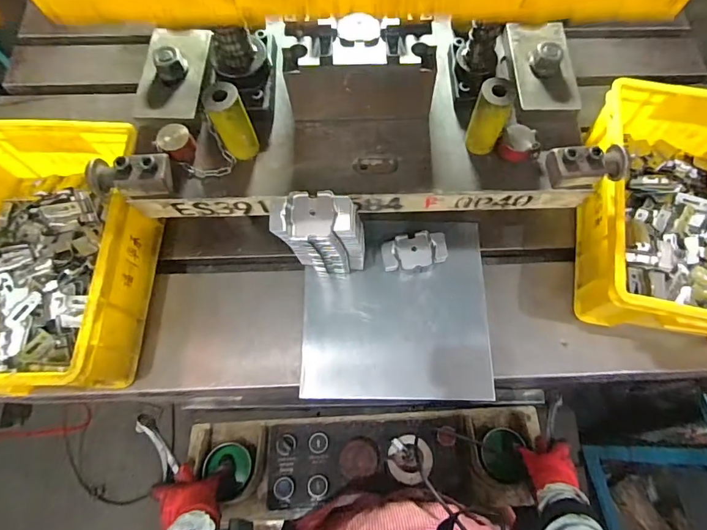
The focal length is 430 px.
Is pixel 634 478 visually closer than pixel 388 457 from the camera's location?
No

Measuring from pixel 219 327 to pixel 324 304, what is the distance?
0.15 m

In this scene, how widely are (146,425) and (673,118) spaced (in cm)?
96.4

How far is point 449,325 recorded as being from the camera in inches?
24.41

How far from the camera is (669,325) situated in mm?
505

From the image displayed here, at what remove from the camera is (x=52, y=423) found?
145.4cm

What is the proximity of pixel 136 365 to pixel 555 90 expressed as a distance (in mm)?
682

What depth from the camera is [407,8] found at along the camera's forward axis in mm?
185

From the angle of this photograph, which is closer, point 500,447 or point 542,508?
point 542,508

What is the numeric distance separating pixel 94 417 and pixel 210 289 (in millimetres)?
1273

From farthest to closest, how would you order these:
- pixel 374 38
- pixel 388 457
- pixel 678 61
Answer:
pixel 678 61 > pixel 388 457 > pixel 374 38

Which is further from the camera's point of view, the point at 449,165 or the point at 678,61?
the point at 678,61

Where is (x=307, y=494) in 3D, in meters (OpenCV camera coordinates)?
(-0.068, 0.353, 0.669)

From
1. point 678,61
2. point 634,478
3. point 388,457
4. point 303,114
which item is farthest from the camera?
point 634,478

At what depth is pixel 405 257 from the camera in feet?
2.06

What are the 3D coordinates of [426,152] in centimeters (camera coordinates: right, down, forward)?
(9.9, -14.9, 56.8)

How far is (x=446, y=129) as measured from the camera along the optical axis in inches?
22.69

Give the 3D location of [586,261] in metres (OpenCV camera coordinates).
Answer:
(0.342, -0.004, 0.609)

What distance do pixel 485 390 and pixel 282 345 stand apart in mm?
290

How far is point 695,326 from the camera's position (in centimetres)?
49.3

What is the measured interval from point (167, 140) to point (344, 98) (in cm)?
23.2

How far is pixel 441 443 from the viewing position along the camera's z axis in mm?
689

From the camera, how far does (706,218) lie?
2.020 ft
